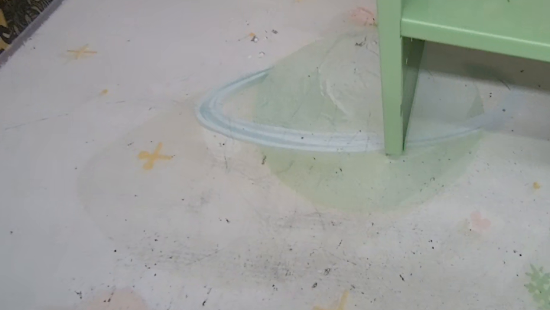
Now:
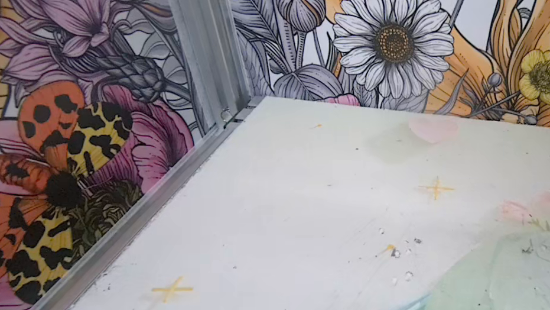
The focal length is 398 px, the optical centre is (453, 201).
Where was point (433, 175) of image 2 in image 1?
out of view
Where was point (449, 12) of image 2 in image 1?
out of view
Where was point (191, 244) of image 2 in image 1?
[94, 22]
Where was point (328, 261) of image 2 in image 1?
[199, 40]
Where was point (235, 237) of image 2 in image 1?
[128, 19]
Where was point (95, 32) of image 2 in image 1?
out of view
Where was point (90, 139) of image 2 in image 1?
out of view
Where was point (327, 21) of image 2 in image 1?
out of view
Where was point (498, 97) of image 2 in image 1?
out of view
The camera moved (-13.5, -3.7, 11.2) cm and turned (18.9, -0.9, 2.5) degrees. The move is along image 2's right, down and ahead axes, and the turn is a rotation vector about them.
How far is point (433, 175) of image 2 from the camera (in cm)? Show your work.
Match in image 1: out of view, so can't triangulate
Depth ≈ 33.4 cm
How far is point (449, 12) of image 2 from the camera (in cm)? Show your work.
Match in image 1: out of view, so can't triangulate
Depth ≈ 39.9 cm
